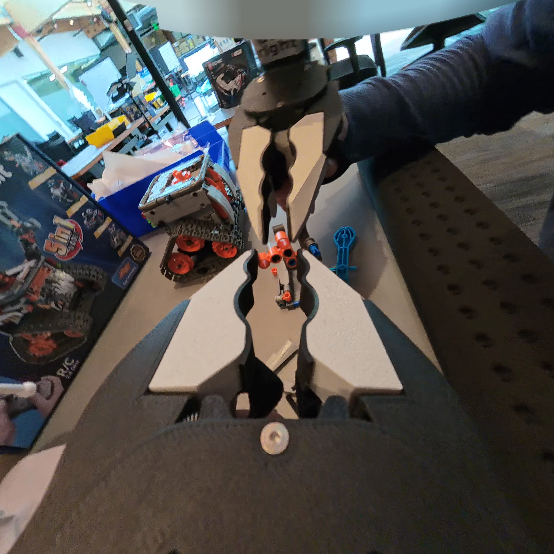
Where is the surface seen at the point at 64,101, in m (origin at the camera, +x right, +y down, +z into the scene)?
(-4.379, -3.613, 4.783)

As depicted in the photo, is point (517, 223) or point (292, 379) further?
point (517, 223)

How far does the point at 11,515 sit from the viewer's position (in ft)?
0.700

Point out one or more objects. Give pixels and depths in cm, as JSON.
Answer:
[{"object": "dark sleeve", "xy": [443, 95], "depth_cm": 26.0}]

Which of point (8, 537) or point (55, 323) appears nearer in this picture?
point (8, 537)

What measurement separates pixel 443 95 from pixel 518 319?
255 millimetres

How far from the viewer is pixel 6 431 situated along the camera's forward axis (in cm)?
25.1

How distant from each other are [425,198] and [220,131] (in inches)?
126.52

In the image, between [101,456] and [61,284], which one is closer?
[101,456]

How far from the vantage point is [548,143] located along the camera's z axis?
127.1 centimetres

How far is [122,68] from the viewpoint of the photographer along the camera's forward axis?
4631 millimetres

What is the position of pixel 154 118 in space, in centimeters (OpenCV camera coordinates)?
(-137.5, -177.7, 261.0)

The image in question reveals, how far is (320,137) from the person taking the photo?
0.168 m

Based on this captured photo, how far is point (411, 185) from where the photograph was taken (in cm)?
27.9

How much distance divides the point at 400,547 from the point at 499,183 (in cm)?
172.8

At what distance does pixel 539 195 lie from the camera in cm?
109.0

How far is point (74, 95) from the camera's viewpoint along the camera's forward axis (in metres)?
4.657

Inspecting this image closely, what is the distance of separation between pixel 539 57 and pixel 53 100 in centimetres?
741.5
